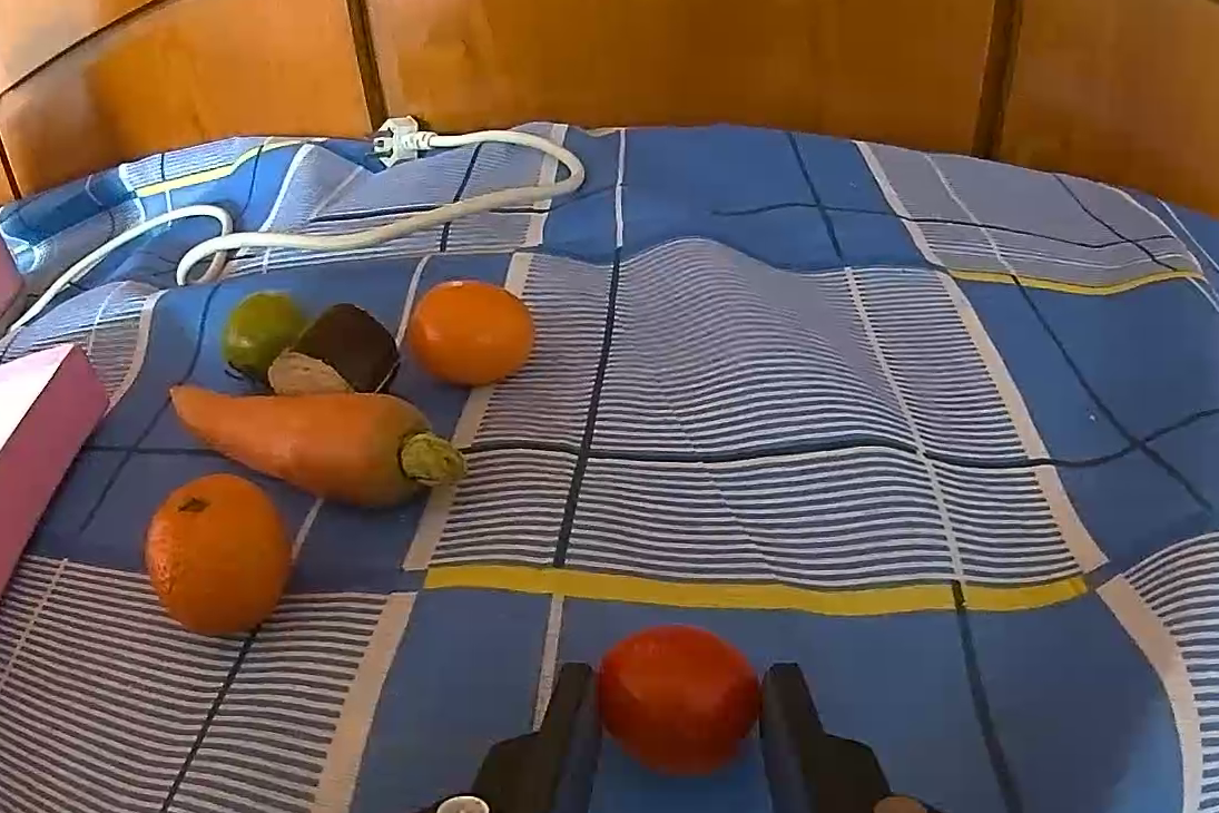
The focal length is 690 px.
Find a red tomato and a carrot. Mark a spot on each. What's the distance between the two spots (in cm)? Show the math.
Red tomato: at (678, 695), depth ≈ 11.7 cm
Carrot: at (356, 449), depth ≈ 16.0 cm
Difference across the image ≈ 9.4 cm
Depth difference = 16.0 − 11.7 = 4.3 cm
Total distance = √(difference across the image² + depth difference²) = √(9.4² + 4.3²) = 10.3 cm
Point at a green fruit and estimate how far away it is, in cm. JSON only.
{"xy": [263, 323], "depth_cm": 20.2}
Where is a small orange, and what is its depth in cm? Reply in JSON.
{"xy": [214, 549], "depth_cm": 13.1}
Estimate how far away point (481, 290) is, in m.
0.202
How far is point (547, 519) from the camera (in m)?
0.171
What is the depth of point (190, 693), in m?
0.132
